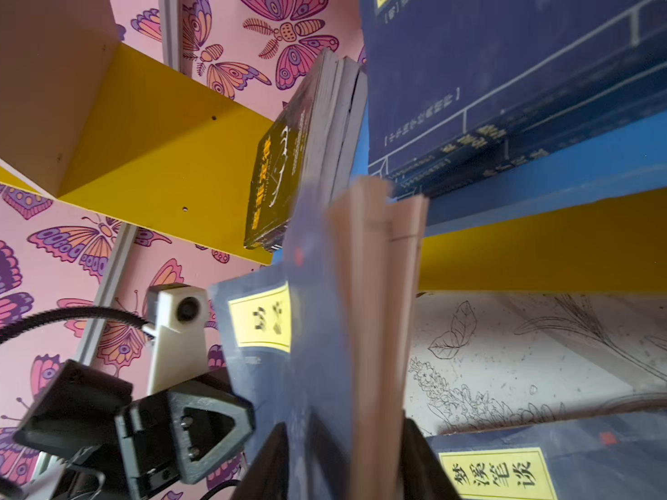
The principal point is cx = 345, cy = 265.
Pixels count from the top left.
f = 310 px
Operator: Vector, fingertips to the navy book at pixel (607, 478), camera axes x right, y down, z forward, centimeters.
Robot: (14.9, 6.1, 7.5)
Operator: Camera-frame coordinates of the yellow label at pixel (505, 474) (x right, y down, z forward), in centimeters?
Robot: (11.7, 14.1, 21.9)
